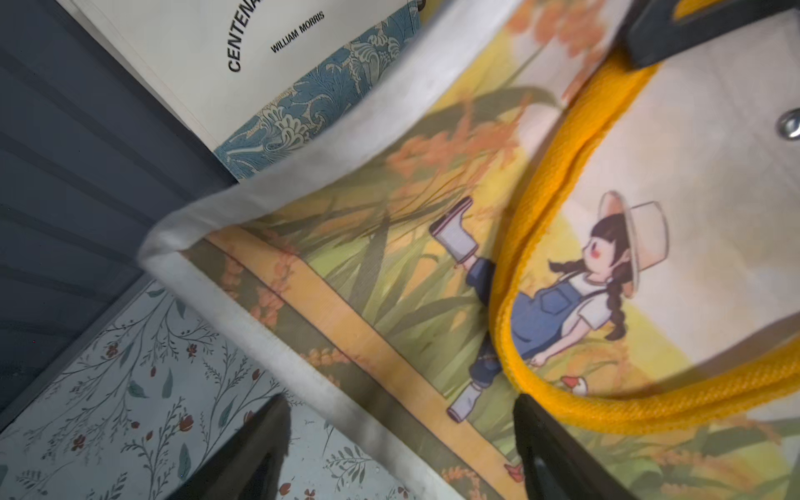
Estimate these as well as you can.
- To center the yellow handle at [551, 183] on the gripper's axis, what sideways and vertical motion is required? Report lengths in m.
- right: 0.058m and up: 0.061m
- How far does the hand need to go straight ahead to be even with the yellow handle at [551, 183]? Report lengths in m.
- 0.045m
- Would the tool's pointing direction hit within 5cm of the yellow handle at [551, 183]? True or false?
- false
